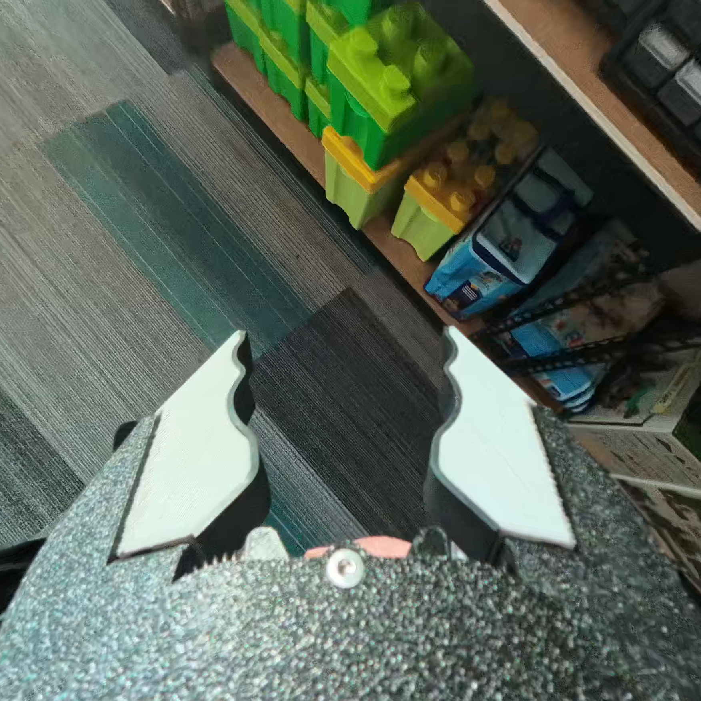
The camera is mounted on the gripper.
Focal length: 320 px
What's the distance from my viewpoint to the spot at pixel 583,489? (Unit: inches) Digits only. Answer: 2.7
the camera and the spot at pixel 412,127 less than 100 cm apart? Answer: Yes.
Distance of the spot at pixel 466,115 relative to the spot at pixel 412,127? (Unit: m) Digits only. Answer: 0.254
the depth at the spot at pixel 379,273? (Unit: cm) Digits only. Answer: 108.4
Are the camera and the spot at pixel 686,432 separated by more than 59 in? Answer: No.
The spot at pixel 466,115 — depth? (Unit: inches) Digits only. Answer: 32.5
